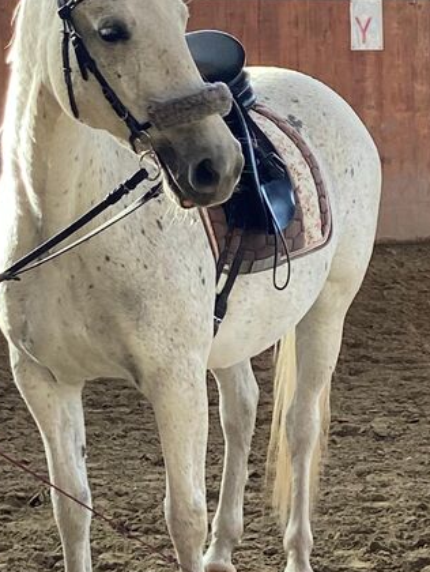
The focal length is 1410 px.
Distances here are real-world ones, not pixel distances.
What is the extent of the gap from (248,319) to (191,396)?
50cm

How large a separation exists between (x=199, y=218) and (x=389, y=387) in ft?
12.7

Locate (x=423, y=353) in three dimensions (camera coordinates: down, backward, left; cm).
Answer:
(38, -807, -119)

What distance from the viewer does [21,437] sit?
20.9 feet

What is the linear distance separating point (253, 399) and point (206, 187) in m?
2.02

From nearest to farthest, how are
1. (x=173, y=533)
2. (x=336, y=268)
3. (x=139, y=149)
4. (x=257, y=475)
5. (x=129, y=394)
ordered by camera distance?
(x=139, y=149) → (x=173, y=533) → (x=336, y=268) → (x=257, y=475) → (x=129, y=394)

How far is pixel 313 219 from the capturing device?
4.31m

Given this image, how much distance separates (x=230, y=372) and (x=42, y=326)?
4.75 feet

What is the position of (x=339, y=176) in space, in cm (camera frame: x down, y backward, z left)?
(-36, -467, -41)

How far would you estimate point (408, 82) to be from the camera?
11295 mm

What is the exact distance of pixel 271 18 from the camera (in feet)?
36.1

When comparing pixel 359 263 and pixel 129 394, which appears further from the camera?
pixel 129 394

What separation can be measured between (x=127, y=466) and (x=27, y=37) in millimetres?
2897

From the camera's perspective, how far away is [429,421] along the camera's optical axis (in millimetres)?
6514

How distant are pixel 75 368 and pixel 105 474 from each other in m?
2.23

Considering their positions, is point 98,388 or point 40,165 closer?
point 40,165

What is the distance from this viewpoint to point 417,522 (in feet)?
16.3

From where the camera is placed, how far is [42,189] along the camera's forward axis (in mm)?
3424

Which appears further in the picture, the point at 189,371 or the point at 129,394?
the point at 129,394

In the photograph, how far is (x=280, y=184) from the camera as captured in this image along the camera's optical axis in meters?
3.96

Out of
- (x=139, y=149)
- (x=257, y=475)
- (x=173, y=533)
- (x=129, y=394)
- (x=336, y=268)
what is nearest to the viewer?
(x=139, y=149)

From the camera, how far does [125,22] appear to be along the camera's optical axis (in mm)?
3000

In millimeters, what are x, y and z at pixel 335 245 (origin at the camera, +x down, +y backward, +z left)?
(-130, -4571, -389)
